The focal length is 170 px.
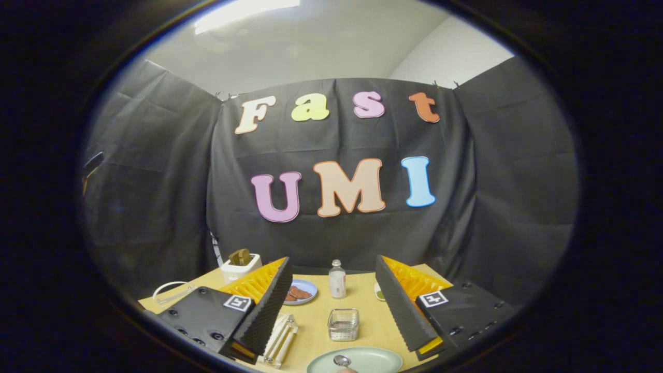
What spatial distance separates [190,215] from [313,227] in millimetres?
802

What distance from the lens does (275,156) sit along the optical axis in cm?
90.3

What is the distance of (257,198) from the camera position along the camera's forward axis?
2.896ft

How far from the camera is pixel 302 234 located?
0.853 m

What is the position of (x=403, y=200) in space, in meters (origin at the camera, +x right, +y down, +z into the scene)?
(0.360, 0.046, 0.835)

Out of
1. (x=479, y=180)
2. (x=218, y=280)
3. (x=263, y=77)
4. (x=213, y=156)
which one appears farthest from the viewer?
(x=263, y=77)

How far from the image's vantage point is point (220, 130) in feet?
3.097

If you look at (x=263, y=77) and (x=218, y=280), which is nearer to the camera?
(x=218, y=280)

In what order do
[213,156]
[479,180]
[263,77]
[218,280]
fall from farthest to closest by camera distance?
[263,77] > [213,156] > [479,180] > [218,280]

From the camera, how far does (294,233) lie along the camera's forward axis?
33.71 inches

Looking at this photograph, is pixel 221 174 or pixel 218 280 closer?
pixel 218 280

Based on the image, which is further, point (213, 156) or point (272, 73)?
point (272, 73)

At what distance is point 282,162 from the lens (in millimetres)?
896

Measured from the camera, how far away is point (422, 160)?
0.851 m

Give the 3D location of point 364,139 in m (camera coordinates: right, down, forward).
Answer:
(0.167, -0.343, 0.890)

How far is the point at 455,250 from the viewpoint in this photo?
0.787m

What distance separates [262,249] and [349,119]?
3.300ft

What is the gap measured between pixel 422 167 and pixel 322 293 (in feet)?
2.883

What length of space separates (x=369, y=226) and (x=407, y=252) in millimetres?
279

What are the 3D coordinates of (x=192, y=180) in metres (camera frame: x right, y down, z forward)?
(-0.911, -0.096, 0.811)

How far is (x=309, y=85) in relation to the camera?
978mm

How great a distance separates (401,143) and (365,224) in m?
0.557

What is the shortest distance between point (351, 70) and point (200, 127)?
7.888 feet
